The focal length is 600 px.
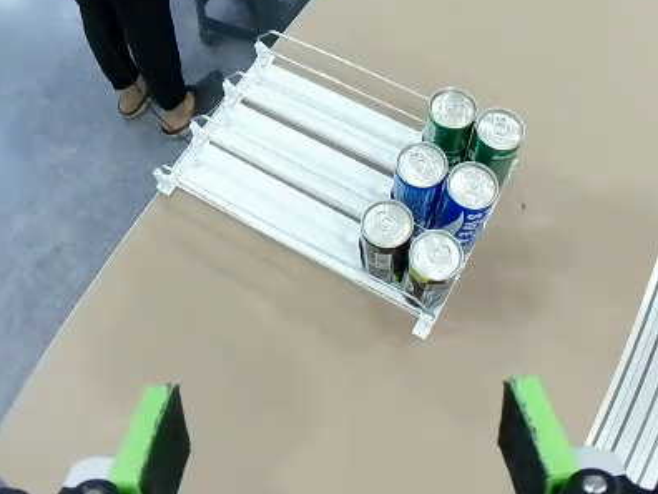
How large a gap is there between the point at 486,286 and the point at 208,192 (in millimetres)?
355

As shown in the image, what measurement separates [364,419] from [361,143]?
337 millimetres

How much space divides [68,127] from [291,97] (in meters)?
1.367

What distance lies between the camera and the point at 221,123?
0.764 meters

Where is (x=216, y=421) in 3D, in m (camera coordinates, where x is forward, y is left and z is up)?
(0.640, 0.125, -0.195)

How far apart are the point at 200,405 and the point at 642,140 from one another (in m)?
0.664

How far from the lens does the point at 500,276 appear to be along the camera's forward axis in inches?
26.84

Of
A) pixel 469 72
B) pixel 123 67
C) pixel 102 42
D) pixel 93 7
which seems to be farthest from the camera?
pixel 123 67

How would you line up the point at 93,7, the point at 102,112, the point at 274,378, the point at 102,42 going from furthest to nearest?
the point at 102,112 → the point at 102,42 → the point at 93,7 → the point at 274,378

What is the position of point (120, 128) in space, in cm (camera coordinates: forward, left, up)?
(183.3, 67.8, 37.4)

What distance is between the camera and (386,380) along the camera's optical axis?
2.129 ft

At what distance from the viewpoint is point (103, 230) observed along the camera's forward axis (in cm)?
170.9

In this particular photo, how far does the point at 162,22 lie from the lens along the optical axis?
1363 mm

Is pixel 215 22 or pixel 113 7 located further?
pixel 215 22

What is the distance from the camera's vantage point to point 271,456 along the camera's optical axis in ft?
2.049

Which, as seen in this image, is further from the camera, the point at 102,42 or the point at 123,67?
the point at 123,67

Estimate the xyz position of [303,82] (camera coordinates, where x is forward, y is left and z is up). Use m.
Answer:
(0.781, 0.035, 0.220)

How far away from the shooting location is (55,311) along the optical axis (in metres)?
1.622

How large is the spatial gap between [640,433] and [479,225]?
0.418 m

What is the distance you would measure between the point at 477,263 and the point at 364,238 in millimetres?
181

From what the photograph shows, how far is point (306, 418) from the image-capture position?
638mm

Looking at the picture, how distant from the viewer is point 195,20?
1990 millimetres

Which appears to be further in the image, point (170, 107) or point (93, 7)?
point (170, 107)
